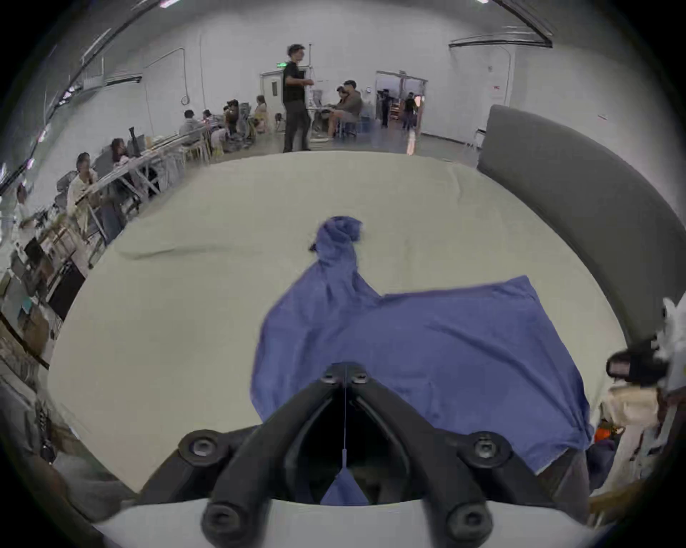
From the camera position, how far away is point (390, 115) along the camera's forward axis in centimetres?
538.0

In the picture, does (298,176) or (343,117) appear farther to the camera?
(343,117)

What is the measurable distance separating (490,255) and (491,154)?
1.066 m

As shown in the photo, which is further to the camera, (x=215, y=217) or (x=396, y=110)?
(x=396, y=110)

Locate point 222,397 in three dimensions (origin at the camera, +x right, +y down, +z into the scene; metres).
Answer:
(-0.168, 0.170, 0.216)

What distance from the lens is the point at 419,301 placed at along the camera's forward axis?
33.6 centimetres

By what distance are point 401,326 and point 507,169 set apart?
1254 mm

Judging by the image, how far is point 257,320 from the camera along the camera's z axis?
30.4 cm

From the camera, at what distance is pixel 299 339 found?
281 millimetres

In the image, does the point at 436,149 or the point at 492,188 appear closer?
the point at 492,188

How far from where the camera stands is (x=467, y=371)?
0.803ft

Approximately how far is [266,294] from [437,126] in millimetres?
8154

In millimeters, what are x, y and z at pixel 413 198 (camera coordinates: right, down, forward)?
(233, -256, 624)

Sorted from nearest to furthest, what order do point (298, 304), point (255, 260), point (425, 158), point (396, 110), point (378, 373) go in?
point (378, 373) < point (298, 304) < point (255, 260) < point (425, 158) < point (396, 110)

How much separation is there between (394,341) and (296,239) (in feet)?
0.993

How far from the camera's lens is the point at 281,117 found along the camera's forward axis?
486.2cm

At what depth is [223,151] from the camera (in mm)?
3429

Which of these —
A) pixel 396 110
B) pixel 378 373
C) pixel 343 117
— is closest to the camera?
pixel 378 373

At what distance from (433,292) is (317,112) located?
449.8cm

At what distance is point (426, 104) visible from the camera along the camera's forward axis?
4881mm

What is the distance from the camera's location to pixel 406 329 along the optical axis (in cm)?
29.8

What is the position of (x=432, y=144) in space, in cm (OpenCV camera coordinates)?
(257.2, -375.6, 471.4)

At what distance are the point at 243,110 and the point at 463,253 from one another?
4.690 m
